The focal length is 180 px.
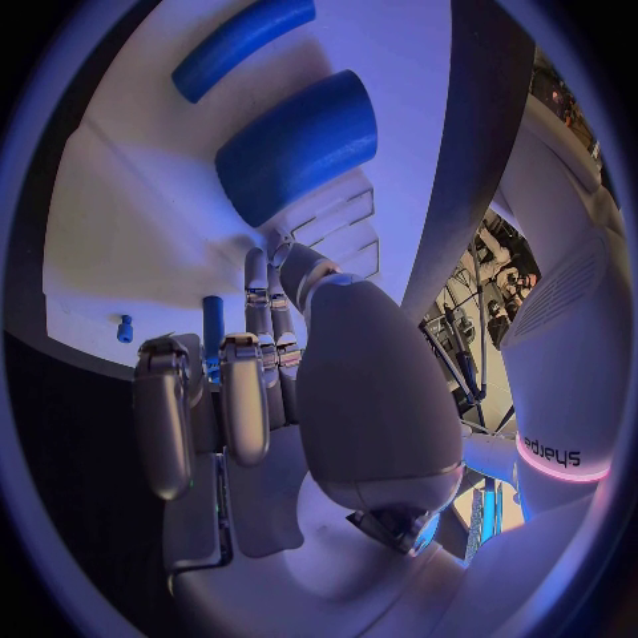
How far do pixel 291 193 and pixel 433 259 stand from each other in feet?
0.807

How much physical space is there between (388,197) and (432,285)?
25.9 centimetres

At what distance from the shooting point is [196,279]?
0.344ft

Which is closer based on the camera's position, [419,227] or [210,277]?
[210,277]

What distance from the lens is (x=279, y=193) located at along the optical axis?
59mm

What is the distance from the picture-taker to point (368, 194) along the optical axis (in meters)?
0.098

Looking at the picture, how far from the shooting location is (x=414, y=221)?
143 mm

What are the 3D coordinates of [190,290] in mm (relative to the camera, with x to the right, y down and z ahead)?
(-88, -17, 109)

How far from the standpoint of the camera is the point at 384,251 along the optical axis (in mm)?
163

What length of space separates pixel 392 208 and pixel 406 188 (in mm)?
17

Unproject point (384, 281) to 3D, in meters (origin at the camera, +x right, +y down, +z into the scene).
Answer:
(0.088, -0.038, 0.211)

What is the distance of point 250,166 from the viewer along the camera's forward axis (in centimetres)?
5.1

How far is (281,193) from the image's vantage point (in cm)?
5.9

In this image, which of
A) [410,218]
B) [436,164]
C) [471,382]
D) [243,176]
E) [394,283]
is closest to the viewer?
[243,176]

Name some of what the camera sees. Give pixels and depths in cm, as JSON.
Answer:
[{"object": "thick blue cylinder", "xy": [295, 148], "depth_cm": 4.9}, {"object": "small blue peg", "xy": [212, 326], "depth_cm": 11.1}]

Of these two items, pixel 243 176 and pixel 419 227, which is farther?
pixel 419 227

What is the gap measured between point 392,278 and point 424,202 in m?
0.095

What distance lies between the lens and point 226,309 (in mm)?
140
